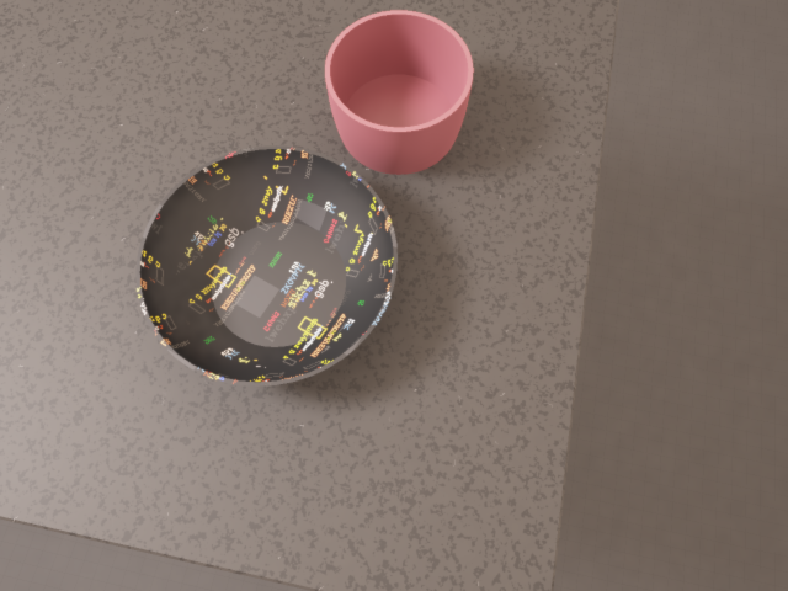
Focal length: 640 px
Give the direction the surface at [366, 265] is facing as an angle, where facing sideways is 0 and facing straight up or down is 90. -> Roughly 43°.
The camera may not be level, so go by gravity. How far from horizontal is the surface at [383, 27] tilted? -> Roughly 89°.
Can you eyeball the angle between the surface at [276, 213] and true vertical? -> Roughly 47°.
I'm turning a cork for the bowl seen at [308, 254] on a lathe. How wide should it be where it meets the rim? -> Roughly 177 mm.
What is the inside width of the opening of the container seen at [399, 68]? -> Roughly 104 mm.
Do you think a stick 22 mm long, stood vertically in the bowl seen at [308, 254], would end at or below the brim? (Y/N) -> Y.
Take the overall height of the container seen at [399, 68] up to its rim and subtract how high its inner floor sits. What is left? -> Roughly 65 mm.
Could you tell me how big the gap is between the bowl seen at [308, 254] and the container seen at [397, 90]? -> Roughly 26 mm.
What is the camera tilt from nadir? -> Roughly 20°.
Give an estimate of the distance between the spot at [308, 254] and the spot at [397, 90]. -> Roughly 168 mm.
